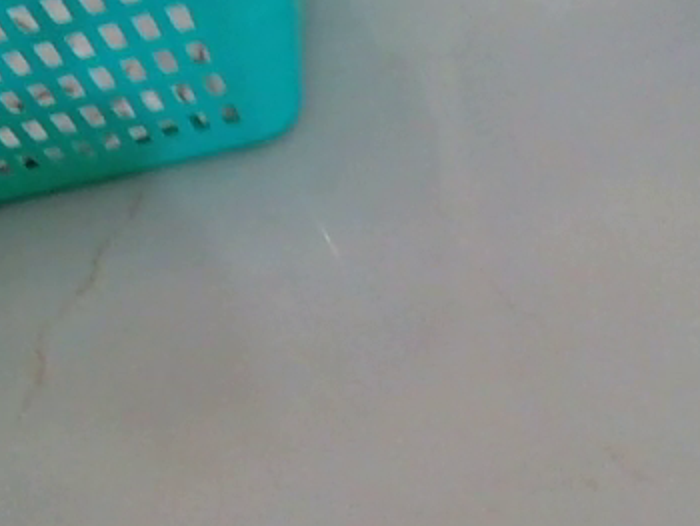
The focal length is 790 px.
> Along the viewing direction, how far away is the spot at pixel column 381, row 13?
12.7 in
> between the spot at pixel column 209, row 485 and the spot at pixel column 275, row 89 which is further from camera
the spot at pixel column 275, row 89
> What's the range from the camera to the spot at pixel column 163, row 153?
10.4 in
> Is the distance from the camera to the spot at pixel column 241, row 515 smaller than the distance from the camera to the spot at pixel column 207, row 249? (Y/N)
Y
